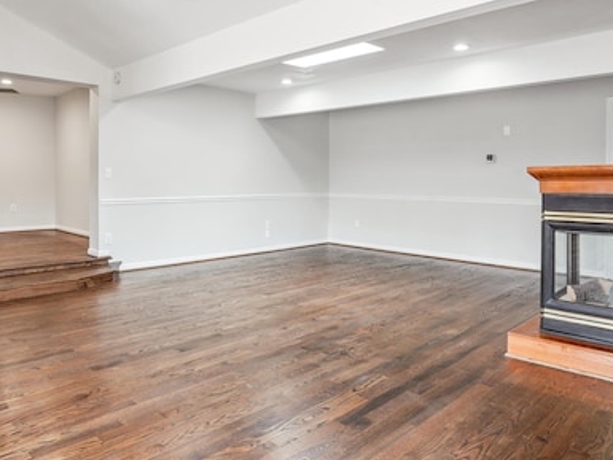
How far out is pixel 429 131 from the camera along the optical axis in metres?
6.94

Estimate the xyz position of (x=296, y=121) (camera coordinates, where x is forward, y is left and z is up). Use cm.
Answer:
(788, 16, 178)

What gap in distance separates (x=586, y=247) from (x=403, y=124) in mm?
4429

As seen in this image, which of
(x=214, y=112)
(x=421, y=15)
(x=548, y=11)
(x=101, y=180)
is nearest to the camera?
(x=421, y=15)

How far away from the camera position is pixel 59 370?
2949mm

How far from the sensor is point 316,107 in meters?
6.56

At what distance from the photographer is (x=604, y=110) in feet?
17.8

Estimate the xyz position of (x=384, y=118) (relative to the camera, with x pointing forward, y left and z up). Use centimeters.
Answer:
(746, -119, 173)

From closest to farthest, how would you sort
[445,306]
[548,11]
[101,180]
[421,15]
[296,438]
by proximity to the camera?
[296,438], [421,15], [548,11], [445,306], [101,180]

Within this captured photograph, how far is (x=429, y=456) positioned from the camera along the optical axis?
212 cm

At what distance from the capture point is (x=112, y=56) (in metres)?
5.21

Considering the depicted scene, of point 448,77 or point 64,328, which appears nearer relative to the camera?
point 64,328

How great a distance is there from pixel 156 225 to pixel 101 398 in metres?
3.84

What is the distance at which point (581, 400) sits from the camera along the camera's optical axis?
105 inches

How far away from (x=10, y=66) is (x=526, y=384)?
17.3 ft

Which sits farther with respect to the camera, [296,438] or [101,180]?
[101,180]

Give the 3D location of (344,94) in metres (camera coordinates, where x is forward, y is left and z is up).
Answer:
(6.23, -0.49, 1.76)

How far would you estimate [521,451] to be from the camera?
2168 mm

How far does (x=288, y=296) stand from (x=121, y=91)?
304 cm

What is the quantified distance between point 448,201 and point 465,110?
4.10 feet

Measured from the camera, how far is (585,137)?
5611mm

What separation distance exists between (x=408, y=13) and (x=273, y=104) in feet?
14.3

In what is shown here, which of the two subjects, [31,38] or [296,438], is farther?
[31,38]
